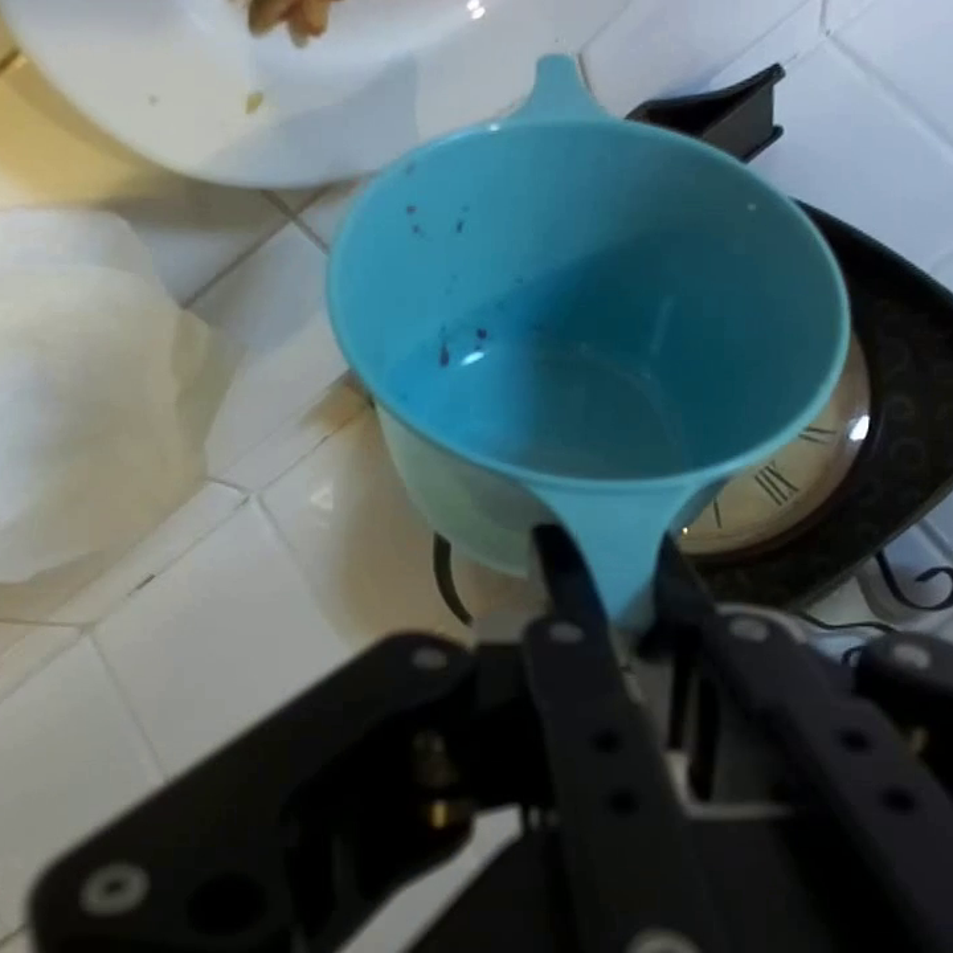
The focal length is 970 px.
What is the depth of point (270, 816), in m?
0.092
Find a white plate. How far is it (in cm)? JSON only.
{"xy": [418, 68], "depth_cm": 29.5}
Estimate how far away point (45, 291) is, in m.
0.265
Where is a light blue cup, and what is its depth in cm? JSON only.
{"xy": [589, 313], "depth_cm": 22.6}
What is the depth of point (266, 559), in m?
0.463
